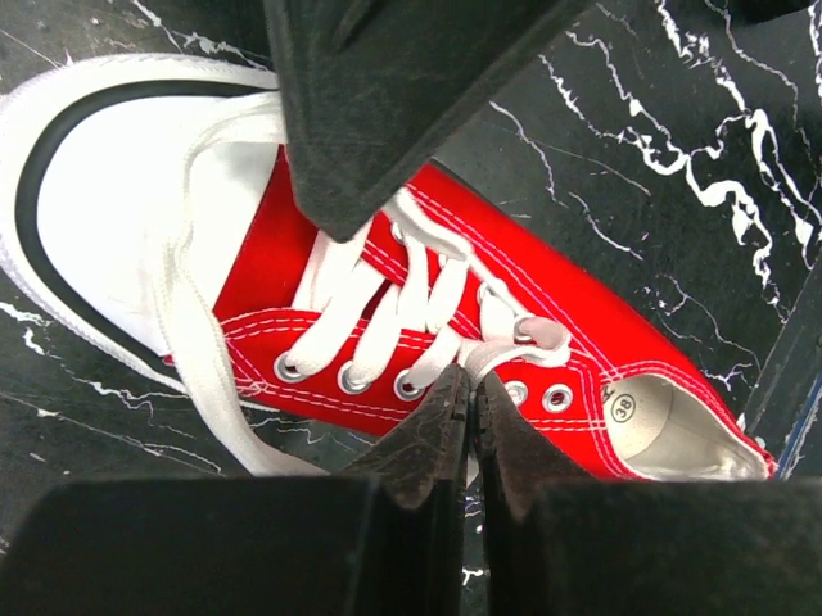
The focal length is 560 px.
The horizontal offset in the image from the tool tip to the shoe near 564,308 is three centimetres to the right.
